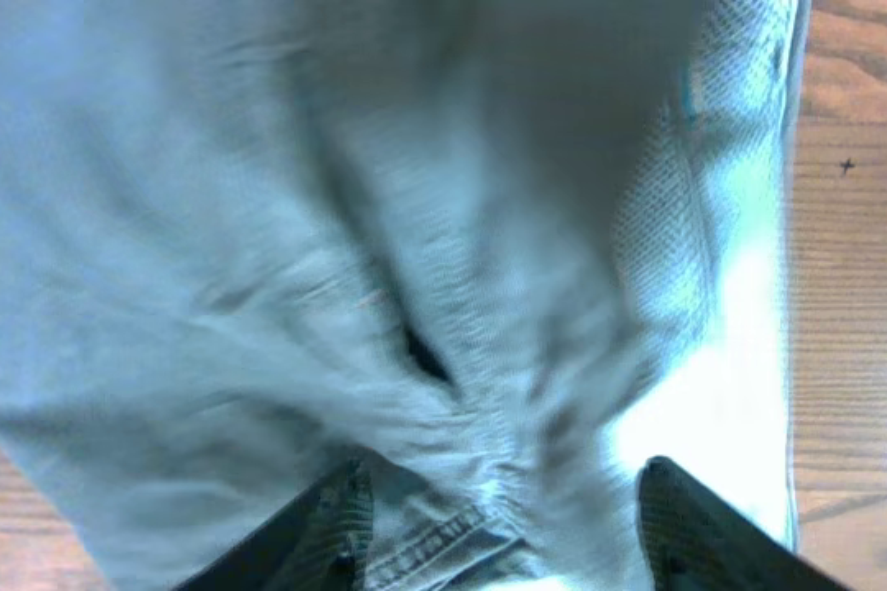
Question: Compute the x-y correction (gripper frame, no approach) needed to point the gripper at the grey cloth located at column 294, row 178.
Answer: left: 7.3cm, up: 2.8cm

Question: How much approach distance remains between the fingertips and the grey cloth located at column 294, row 178?
Answer: 11.3cm

